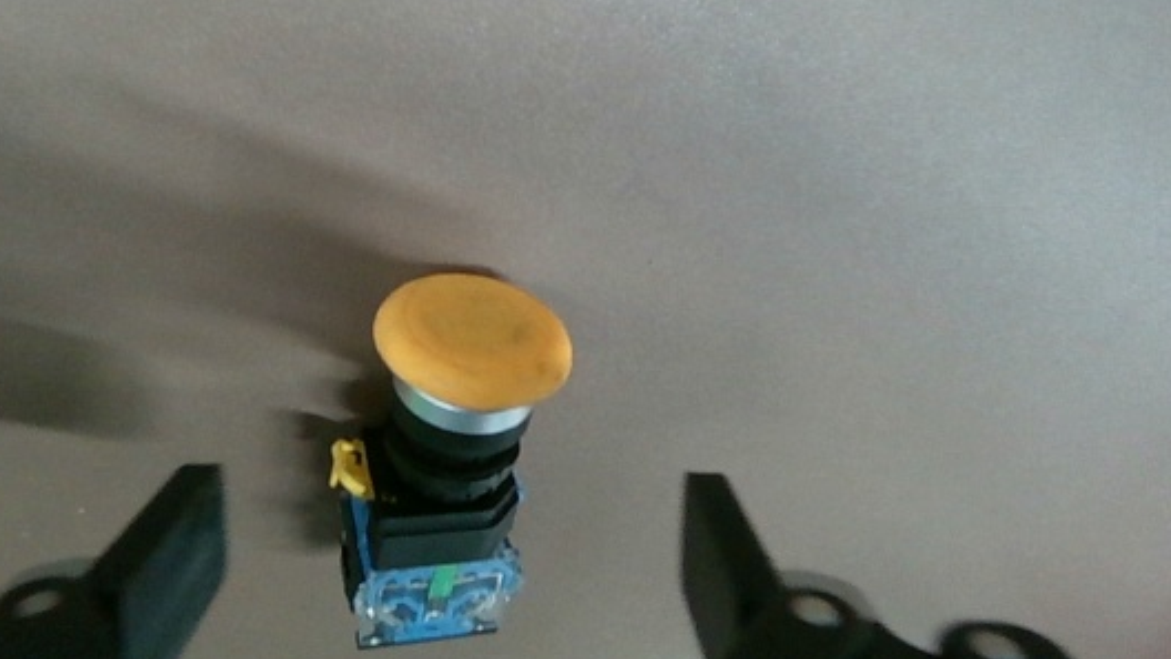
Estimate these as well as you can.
Edge to edge, how wide is the round cap in cm? Answer in JSON.
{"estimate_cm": 3.8}
